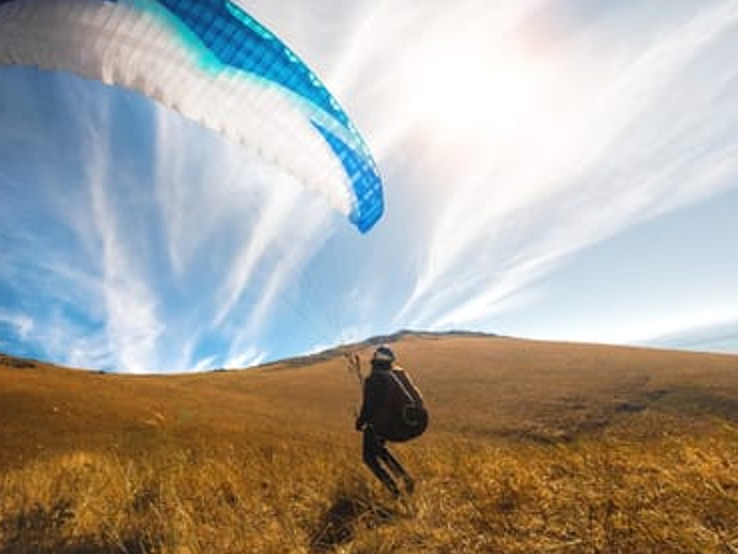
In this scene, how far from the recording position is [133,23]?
839 centimetres

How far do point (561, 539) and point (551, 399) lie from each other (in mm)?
31001

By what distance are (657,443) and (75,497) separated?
21.9 ft

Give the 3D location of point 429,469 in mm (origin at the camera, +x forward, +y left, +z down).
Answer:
(5877, -832, 2400)

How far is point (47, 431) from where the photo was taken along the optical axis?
62.2ft

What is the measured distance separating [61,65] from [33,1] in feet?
3.17

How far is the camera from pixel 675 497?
3048mm

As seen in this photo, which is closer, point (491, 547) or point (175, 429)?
point (491, 547)

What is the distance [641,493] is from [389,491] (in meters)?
2.53

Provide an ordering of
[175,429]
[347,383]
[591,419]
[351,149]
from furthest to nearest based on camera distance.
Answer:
[347,383]
[591,419]
[175,429]
[351,149]

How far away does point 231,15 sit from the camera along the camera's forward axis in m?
7.80

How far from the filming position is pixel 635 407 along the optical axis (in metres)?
27.9

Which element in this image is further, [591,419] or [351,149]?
[591,419]

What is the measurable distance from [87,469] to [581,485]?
23.0 ft

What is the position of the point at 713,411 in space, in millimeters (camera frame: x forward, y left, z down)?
(26301, -21662, 8456)

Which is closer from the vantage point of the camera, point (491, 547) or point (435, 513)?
point (491, 547)

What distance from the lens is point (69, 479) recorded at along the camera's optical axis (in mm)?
6773

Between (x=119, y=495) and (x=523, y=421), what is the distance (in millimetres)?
24763

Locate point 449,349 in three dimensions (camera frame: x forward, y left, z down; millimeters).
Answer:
(58138, -10750, 9065)

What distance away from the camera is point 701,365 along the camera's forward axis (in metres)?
37.2

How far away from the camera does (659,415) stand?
25.8 m

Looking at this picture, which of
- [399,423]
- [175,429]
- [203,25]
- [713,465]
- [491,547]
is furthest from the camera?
[175,429]

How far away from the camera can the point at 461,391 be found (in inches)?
1414
